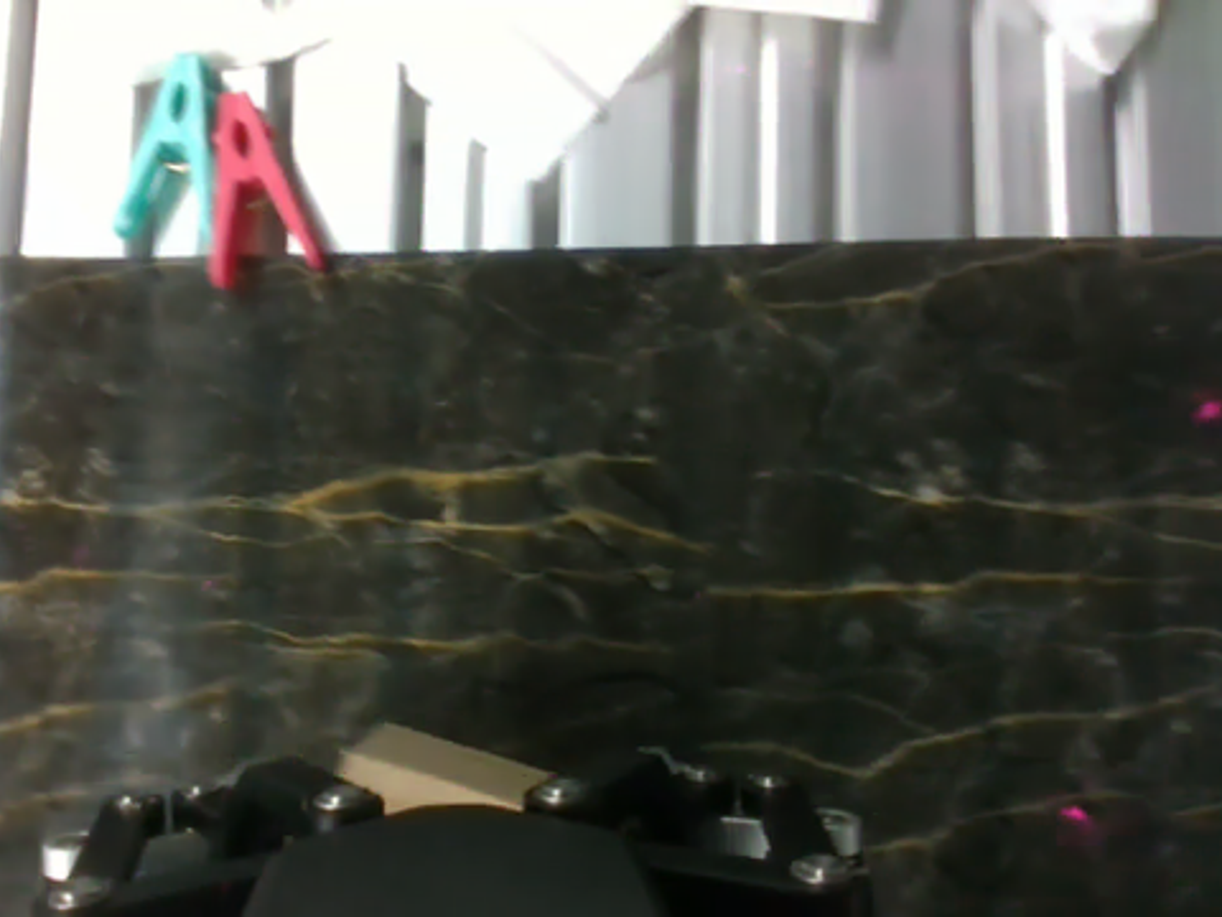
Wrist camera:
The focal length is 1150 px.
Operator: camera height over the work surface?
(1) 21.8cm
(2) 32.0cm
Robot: 2
